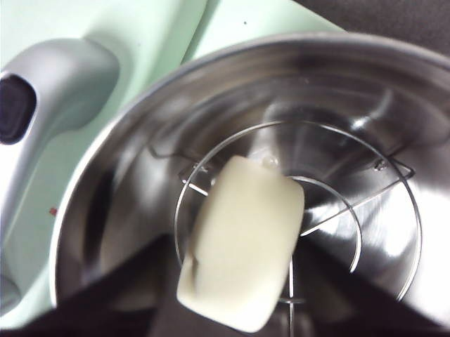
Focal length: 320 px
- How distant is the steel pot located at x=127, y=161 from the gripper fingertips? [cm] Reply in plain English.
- Distance is 5.1 centimeters.
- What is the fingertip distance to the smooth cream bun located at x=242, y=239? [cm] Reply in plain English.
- About 2.0 centimeters straight-line.
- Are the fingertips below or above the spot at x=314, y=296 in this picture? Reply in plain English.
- In the picture, the fingertips are above the spot at x=314, y=296.
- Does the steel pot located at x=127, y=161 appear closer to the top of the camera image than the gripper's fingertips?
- Yes.
